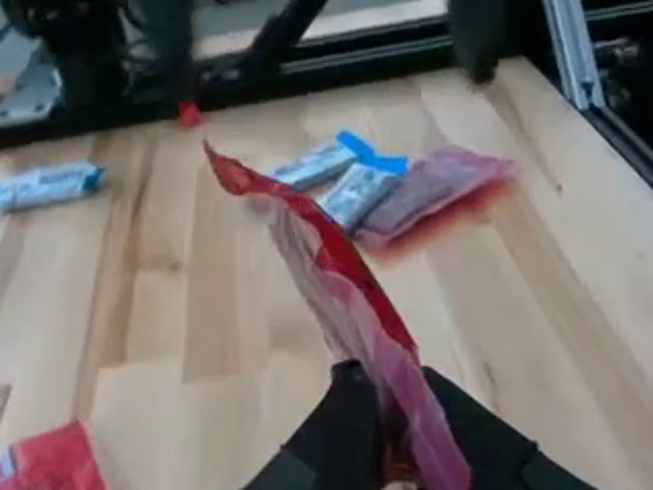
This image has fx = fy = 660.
depth of the surface at 426,68
I need it in cm. Format: JSON
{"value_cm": 55.8}
Give me the depth of the surface at 29,163. I need it in cm. Format: JSON
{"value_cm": 52.3}
Please report the distance between the lens and the surface at 611,385. I need it in cm. Format: JSON
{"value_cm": 27.7}
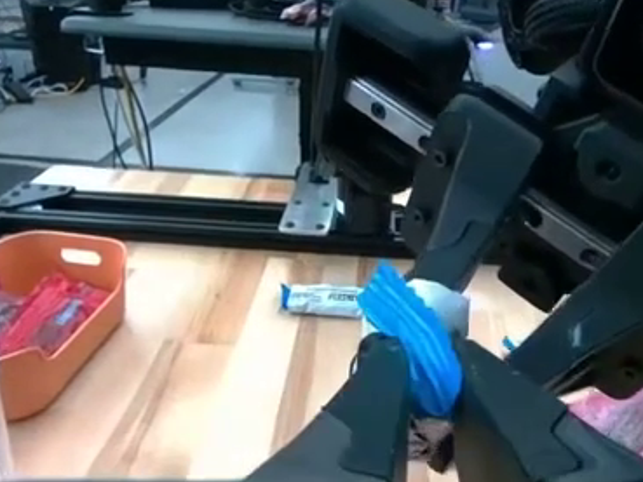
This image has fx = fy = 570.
depth of the surface at 494,385
I need it in cm. Format: JSON
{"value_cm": 8.1}
Give me the depth of the surface at 331,213. I need it in cm. Format: JSON
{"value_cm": 60.1}
Please report the distance between the lens and the surface at 87,291. I need it in cm. Format: JSON
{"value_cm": 46.0}
